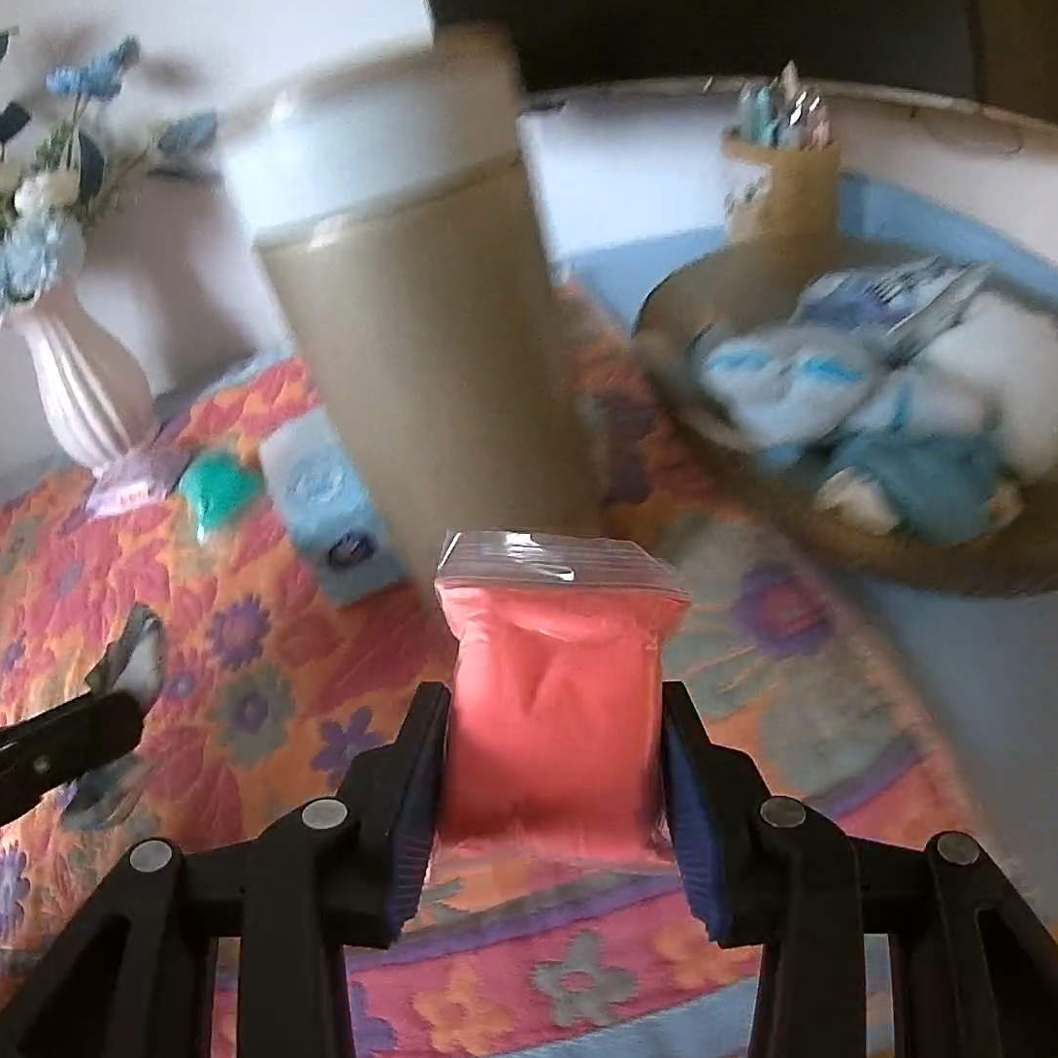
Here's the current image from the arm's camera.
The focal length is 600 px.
[request] Is the woven basket at x=975, y=558 nearer the camera than the pink zip bag at x=553, y=684, or is it the reverse? Answer in a sentence.
[reply] Between the woven basket at x=975, y=558 and the pink zip bag at x=553, y=684, the one that comes first in depth is the pink zip bag.
[request] Does the pink zip bag at x=553, y=684 measure less than 2.7 inches from side to side? True or false?
[reply] true
[request] the depth at the flask at x=422, y=325? Answer in a sentence.
[reply] The distance from the camera to the flask at x=422, y=325 is 5 inches.
